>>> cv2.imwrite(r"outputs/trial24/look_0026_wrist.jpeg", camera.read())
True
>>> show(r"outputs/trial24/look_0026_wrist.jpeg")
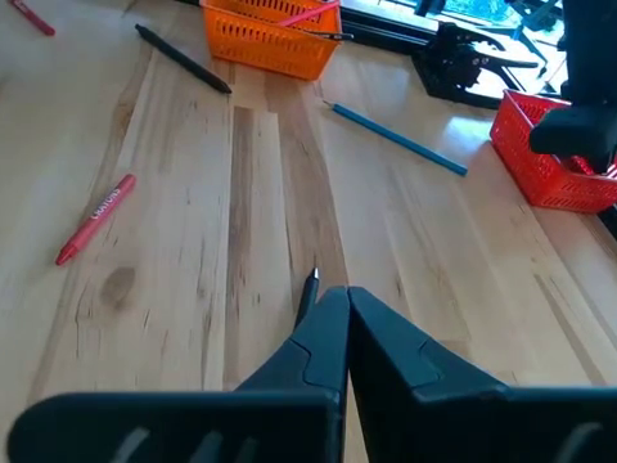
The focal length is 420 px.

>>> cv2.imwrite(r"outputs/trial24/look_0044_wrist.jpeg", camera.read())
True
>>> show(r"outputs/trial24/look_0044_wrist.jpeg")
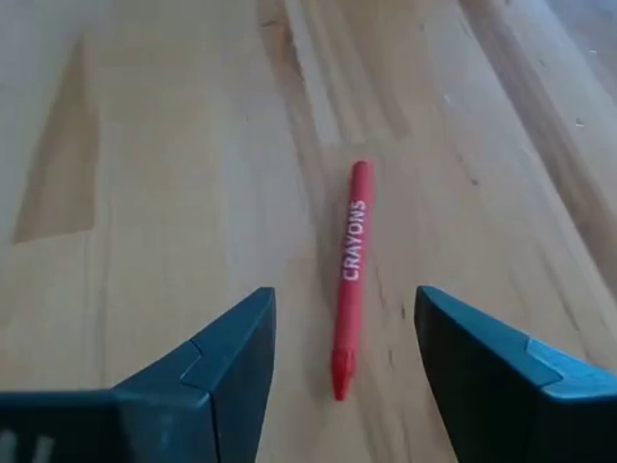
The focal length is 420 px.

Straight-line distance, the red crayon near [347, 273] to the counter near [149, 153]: 9.7 centimeters.
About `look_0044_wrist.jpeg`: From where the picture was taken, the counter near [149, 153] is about 17.3 centimeters away.
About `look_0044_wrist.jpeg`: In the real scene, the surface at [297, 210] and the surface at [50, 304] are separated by 9.4 centimeters, point to point.
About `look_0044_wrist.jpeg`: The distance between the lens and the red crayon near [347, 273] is 14.2 centimeters.
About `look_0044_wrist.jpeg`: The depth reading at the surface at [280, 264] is 15.0 centimeters.
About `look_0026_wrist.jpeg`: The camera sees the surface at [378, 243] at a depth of 33.4 centimeters.
